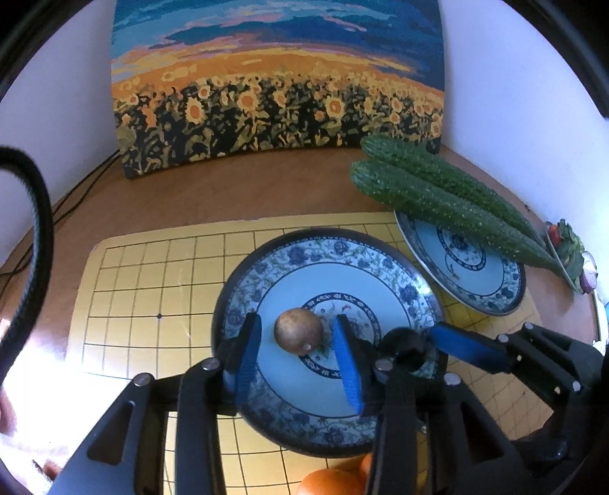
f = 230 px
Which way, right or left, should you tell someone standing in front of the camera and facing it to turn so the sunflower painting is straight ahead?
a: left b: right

b

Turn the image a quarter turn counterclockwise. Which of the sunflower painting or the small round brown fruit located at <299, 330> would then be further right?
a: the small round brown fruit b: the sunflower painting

a

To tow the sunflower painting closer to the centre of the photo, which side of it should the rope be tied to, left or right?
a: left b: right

b

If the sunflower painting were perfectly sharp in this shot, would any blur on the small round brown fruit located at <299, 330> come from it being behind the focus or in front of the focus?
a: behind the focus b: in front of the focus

b

